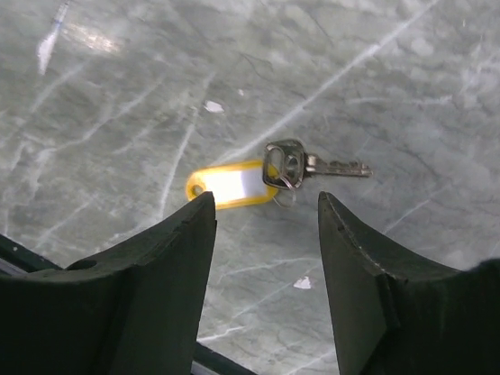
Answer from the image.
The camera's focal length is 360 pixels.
Question: In terms of horizontal position, does the small silver key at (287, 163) sit left of the gripper? Yes or no?
Answer: no

Question: Name the horizontal side of the yellow tag, as seen in the picture, where the gripper is.
Answer: right

Question: Would a 0.4 inches advance along the gripper axis move the fingertips beyond the level of the yellow tag? Yes or no?
Answer: no

